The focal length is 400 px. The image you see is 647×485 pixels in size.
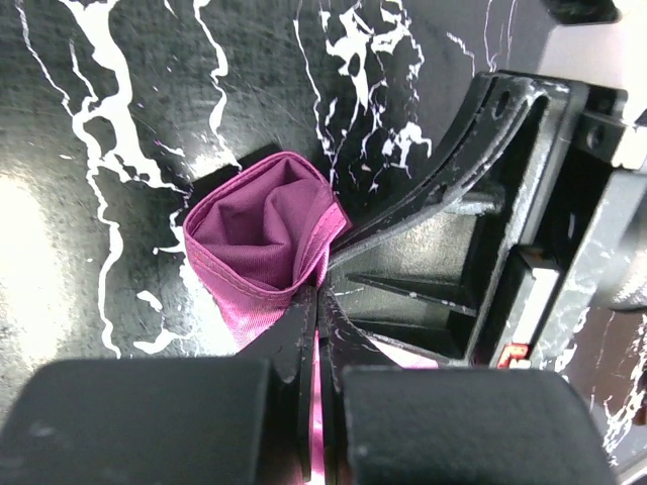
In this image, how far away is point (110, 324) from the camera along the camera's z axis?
6.33 inches

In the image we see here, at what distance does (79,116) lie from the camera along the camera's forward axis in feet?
0.444

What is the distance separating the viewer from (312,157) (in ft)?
0.584

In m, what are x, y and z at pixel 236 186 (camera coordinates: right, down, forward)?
(-0.036, -0.024, 0.161)

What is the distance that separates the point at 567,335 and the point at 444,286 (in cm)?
4.2

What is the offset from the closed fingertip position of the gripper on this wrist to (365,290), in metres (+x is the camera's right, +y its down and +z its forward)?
(0.017, -0.002, 0.001)

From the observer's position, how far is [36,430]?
0.031 meters

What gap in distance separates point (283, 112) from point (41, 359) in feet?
0.454

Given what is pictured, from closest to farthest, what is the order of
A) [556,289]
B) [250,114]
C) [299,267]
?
1. [556,289]
2. [299,267]
3. [250,114]

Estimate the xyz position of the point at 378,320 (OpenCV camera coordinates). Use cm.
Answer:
(2.1, 3.0, 15.6)

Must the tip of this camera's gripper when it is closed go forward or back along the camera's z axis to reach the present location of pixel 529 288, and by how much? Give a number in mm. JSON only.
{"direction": "back", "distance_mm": 30}

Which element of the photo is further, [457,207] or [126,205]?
[126,205]

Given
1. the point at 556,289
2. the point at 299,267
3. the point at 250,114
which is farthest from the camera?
the point at 250,114

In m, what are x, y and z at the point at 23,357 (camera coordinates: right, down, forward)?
(-0.116, 0.043, 0.150)

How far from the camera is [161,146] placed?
0.149 metres

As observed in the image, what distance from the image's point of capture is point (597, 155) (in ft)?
0.324

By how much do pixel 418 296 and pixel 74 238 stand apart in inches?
5.07

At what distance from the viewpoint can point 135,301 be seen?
162mm

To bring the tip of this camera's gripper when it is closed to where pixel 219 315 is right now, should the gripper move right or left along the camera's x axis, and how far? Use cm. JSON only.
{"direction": "left", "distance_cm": 4.6}

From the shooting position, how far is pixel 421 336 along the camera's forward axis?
0.152 meters

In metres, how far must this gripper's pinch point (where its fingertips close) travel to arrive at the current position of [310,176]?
0.049

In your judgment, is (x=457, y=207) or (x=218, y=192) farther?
(x=218, y=192)

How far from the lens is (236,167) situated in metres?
0.164

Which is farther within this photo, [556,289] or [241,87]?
[241,87]

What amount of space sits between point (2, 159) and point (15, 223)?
0.022 meters

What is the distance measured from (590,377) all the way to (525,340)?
0.313 m
